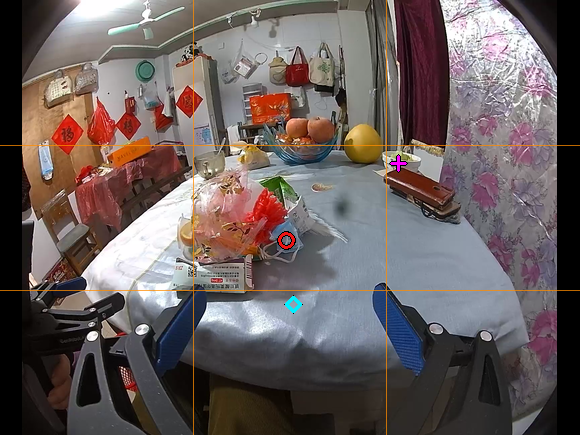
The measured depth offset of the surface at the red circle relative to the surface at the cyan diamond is two inches.
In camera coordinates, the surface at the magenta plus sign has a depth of eighteen inches.
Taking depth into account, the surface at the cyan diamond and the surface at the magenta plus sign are seventeen inches apart.
